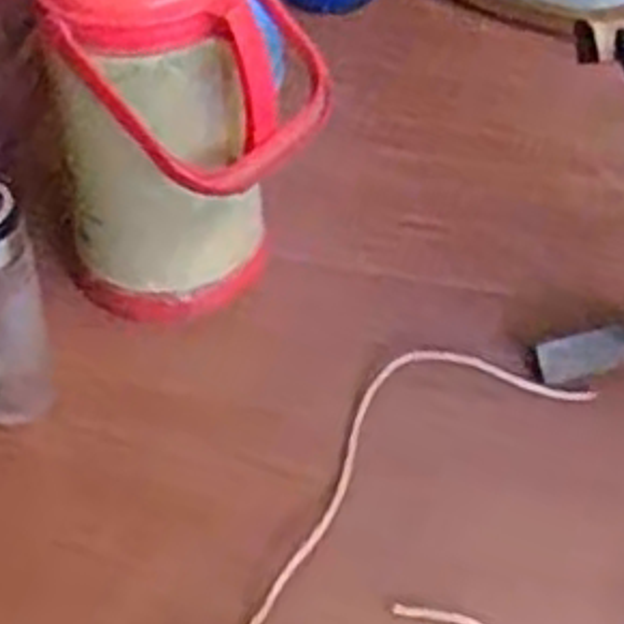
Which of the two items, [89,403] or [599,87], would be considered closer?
[89,403]

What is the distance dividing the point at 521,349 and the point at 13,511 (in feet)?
1.334

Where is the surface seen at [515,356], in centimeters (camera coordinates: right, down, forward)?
(15.3, 3.1, 99.9)

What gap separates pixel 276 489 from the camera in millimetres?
916

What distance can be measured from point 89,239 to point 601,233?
42.6cm

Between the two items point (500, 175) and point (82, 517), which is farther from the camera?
point (500, 175)

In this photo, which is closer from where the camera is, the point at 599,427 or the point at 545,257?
the point at 599,427

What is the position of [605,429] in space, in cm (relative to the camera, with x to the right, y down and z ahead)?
(20.7, 8.1, 95.0)

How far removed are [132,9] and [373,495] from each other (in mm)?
382

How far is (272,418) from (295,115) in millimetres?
221

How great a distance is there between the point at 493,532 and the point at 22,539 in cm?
35.7

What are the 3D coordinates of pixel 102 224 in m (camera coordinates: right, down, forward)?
(-0.159, -0.066, 0.972)

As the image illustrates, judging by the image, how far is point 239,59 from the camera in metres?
0.857

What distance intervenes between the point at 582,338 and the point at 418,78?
368mm

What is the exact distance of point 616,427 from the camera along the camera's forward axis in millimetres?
948

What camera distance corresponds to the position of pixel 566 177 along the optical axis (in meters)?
1.139

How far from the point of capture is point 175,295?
1.026 metres

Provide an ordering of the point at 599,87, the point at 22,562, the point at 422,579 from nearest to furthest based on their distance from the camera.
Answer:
the point at 422,579 → the point at 22,562 → the point at 599,87

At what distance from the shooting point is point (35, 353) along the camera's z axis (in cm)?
91.6

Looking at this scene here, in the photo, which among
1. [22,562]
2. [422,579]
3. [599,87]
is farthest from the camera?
[599,87]

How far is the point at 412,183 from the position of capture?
113.6 cm

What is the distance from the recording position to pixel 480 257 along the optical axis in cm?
107.7

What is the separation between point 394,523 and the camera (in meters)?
0.934
